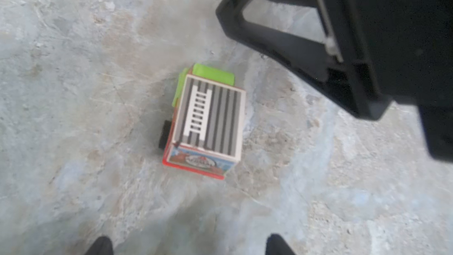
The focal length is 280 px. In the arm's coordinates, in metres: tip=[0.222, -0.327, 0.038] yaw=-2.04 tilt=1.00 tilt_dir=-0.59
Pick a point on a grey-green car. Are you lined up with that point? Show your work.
Grey-green car: pixel (208, 123)
Where the gripper would land if it went straight down: (175, 252)
Offset right in the image ≈ 0.006 m
Offset up in the image ≈ 0.039 m
Image right, in the arm's axes = (cos(yaw), sin(yaw)) = (cos(-2.04), sin(-2.04)) = (-0.452, -0.892)
Image up, in the arm's axes = (-sin(yaw), cos(yaw)) = (0.892, -0.452)
Move = offset right · image right + offset up · image up = 0.006 · (-0.452, -0.892) + 0.039 · (0.892, -0.452) = (0.032, -0.023) m
Target = tip + move = (0.222, -0.327) + (0.032, -0.023) = (0.254, -0.350) m
Distance to move = √(0.032² + (-0.023)²) = 0.039 m
Lined up (within 0.02 m)? 0.039 ≥ 0.02, so no
